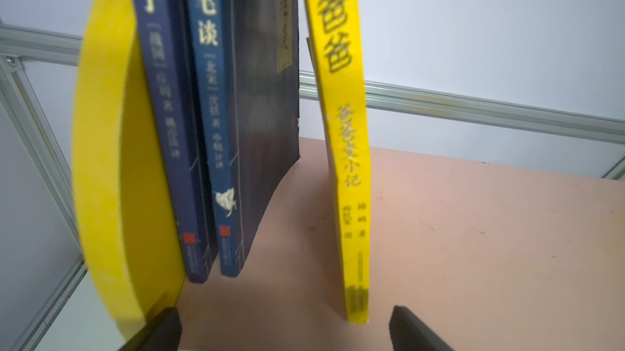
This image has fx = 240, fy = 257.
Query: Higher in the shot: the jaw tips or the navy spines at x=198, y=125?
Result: the navy spines at x=198, y=125
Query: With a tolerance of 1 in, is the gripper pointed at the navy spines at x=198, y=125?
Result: no
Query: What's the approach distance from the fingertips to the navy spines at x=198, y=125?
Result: about 22 mm
